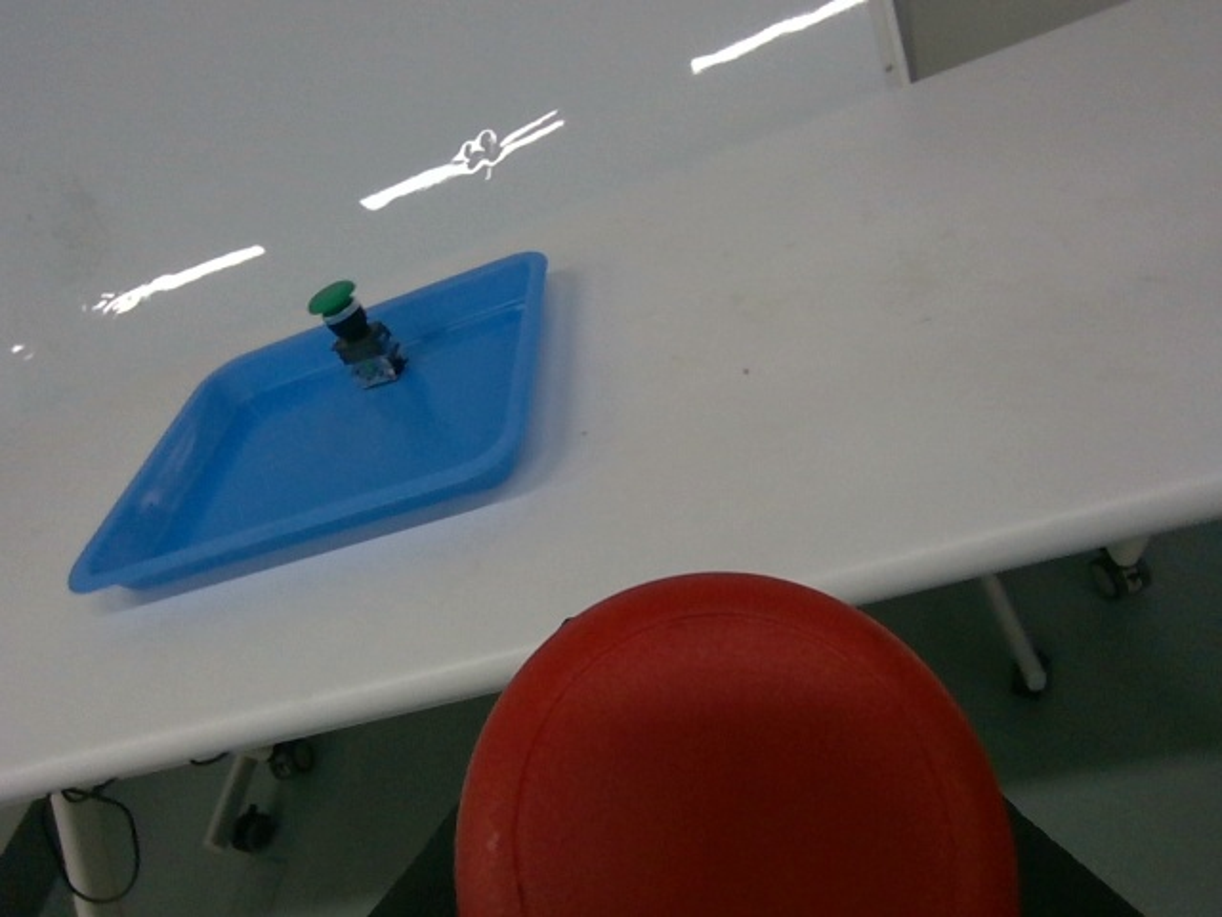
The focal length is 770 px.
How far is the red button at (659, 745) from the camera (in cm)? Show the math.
Real size ≈ 4.5 cm
Opposite edges: (476, 745), (980, 745)
Size in pixels = 980 - 476 = 504 px
Distance = focal length · real size / size in pixels = 770 · 4.5 / 504 = 6.9 cm
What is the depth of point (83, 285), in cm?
83.1
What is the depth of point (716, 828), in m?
0.07
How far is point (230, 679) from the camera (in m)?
0.42
